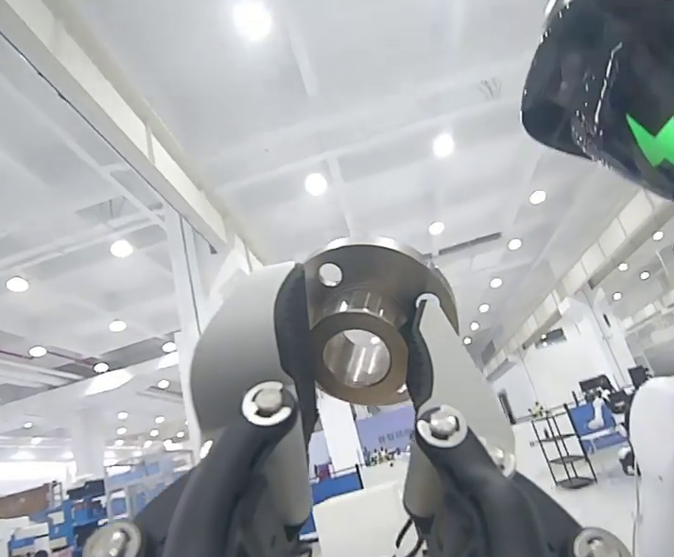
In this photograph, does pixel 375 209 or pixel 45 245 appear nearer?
pixel 45 245

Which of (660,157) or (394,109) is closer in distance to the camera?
(660,157)

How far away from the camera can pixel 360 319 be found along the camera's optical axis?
12.7 centimetres

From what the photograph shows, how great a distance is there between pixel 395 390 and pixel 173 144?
5395mm

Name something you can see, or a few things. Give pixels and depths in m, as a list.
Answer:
- round metal flange [376, 269]: 0.132 m

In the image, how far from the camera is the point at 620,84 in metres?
0.301

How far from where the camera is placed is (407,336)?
0.416ft

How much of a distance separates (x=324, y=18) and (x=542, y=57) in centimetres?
444.3

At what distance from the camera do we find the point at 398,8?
4249 millimetres

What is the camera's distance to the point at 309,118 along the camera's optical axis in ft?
16.704

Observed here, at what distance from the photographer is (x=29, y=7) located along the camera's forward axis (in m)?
3.445

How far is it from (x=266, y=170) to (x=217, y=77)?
1298 millimetres

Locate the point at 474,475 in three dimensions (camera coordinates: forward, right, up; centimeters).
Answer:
(7.6, 2.4, -3.4)

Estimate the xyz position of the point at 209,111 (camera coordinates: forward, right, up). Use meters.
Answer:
(4.781, -1.305, 1.709)

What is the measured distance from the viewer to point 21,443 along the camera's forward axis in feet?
22.264

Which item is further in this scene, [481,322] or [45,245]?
[481,322]

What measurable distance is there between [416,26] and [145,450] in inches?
271.84

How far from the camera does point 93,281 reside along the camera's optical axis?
639.2 centimetres
